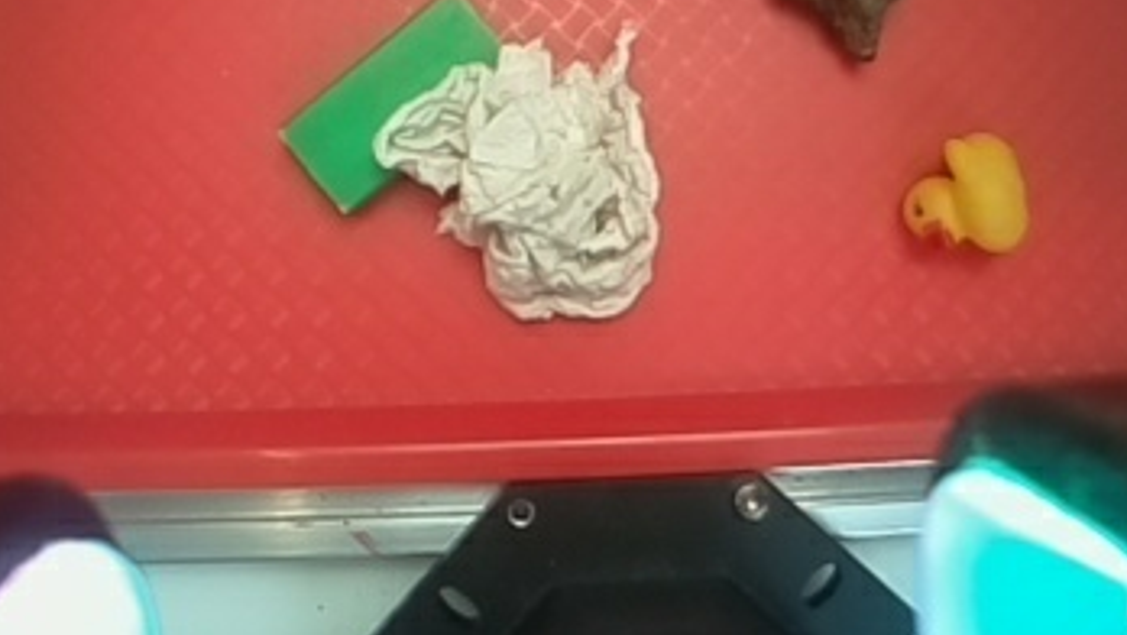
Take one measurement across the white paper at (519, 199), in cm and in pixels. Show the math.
True size ≈ 7.3 cm
Edges: (503, 47), (533, 321)
Size in the image = sqrt((533 - 503)^2 + (321 - 47)^2) = 276 px
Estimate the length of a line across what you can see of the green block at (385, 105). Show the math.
True size ≈ 6.2 cm
Edges: (310, 181), (478, 14)
Size in the image = sqrt((478 - 310)^2 + (181 - 14)^2) = 237 px
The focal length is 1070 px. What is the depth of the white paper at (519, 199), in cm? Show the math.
Depth = focal length * true size / size in the image = 1070 * 7.3 / 276 = 28.3 cm
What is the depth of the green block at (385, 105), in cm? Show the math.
Depth = focal length * true size / size in the image = 1070 * 6.2 / 237 = 28.0 cm
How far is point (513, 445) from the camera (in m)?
0.278
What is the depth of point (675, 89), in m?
0.298
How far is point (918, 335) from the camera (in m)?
0.294
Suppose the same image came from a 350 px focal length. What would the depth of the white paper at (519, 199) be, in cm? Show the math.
Depth = focal length * true size / size in the image = 350 * 7.3 / 276 = 9.3 cm
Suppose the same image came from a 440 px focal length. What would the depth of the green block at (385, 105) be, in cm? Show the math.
Depth = focal length * true size / size in the image = 440 * 6.2 / 237 = 11.5 cm
